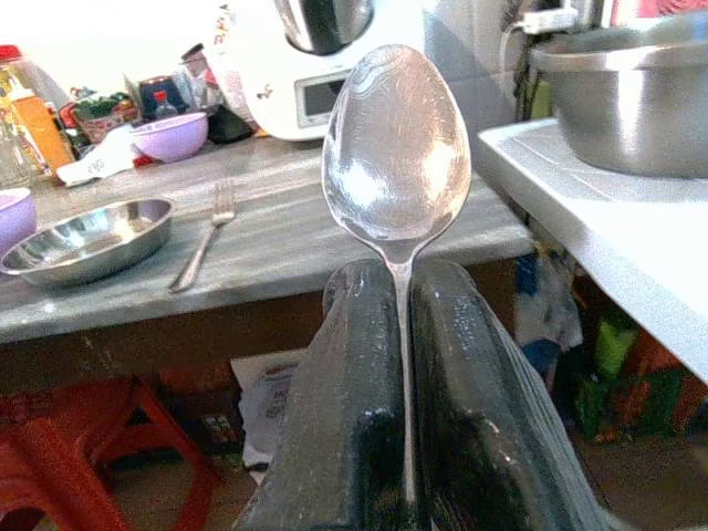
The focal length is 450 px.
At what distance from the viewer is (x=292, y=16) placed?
2.252 ft

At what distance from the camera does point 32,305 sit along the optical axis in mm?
383

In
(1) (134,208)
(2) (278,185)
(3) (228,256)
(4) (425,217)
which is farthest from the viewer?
(2) (278,185)

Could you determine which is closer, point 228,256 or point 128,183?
point 228,256

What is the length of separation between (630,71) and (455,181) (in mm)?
297

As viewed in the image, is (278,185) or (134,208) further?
(278,185)

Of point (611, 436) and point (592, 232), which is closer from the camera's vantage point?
point (592, 232)

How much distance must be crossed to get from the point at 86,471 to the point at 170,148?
0.542m

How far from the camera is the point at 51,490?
68.2 cm

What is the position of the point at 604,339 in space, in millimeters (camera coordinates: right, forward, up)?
(452, 813, -145)

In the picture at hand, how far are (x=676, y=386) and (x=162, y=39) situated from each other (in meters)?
1.188

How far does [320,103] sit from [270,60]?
11.6 cm

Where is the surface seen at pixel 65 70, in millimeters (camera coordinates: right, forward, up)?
(-578, 904, 377)

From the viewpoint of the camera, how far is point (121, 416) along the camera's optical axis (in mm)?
788

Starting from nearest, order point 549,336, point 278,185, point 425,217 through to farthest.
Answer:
1. point 425,217
2. point 278,185
3. point 549,336

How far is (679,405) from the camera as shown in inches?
34.60

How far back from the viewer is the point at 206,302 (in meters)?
0.348

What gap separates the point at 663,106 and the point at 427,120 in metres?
0.299

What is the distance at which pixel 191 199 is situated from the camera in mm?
568

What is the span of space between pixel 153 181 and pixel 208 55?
0.305 meters

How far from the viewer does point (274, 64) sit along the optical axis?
70.6 cm

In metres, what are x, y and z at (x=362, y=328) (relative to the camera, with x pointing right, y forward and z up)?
(0.001, 0.069, -0.011)

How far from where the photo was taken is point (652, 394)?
86.4 centimetres
